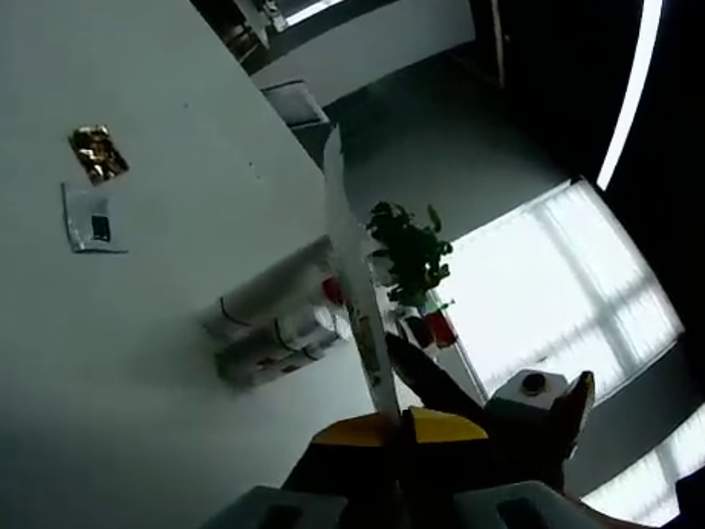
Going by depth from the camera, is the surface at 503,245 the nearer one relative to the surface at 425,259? no
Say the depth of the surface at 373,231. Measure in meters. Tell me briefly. Maybe 1.173 m.
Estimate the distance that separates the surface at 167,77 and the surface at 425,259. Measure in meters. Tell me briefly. Approximately 0.929 m.
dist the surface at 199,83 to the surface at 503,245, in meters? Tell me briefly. Around 2.578 m.
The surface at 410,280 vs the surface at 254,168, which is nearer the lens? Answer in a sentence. It looks like the surface at 254,168 is nearer.
